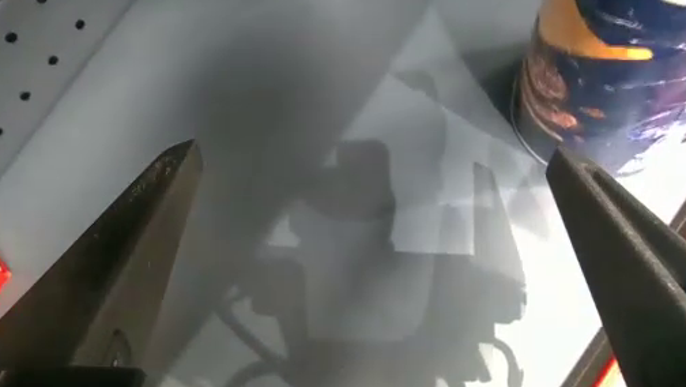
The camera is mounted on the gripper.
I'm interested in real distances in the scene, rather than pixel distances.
Please give distance of the spot at pixel <634, 236> from the spot at pixel <543, 108>. Round it. Reply in plain English.
The spot at pixel <543, 108> lies at a distance from the spot at pixel <634, 236> of about 7 centimetres.

How far do you reckon the spot at pixel <569, 55> is from the spot at pixel <149, 100>? Round it. Reply in plain English.
A straight line from the spot at pixel <569, 55> to the spot at pixel <149, 100> would be 21 centimetres long.

Guess how far the spot at pixel <149, 100> is from the lens. Round it. Reply in plain English.
Measured from the camera, the spot at pixel <149, 100> is 24 centimetres away.

Need the farther of the spot at pixel <634, 236> and the spot at pixel <569, 55> from the camera. Reply in plain English.
Of the spot at pixel <634, 236> and the spot at pixel <569, 55>, the one with the larger depth is the spot at pixel <569, 55>.

Give the depth of the spot at pixel <268, 235> relative to the camera. Round it. Reply in plain English.
The spot at pixel <268, 235> sits 21 centimetres from the camera.

is the spot at pixel <575, 195> behind the spot at pixel <543, 108> depth-wise
no

How far off is the spot at pixel <360, 22> from whoever took this picture? Round it. Reply in plain English.
In camera coordinates, the spot at pixel <360, 22> has a depth of 22 centimetres.

